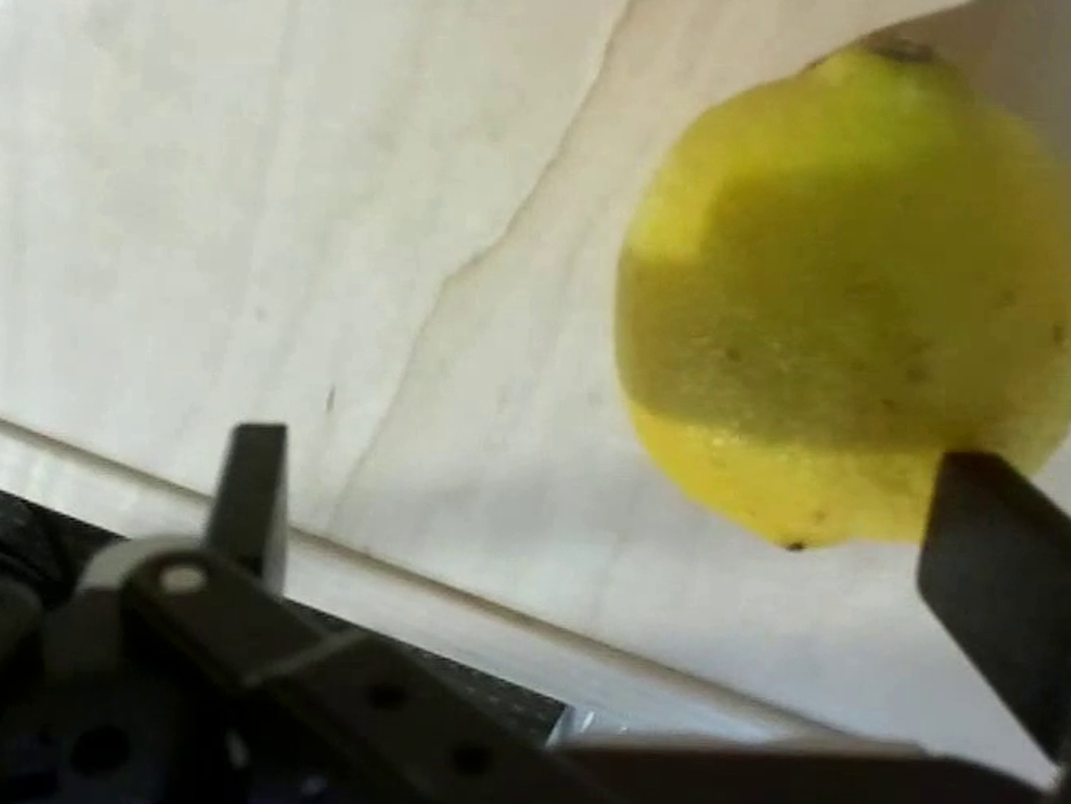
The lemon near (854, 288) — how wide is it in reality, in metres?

0.069 metres

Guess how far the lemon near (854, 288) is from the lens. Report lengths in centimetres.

15.7 centimetres

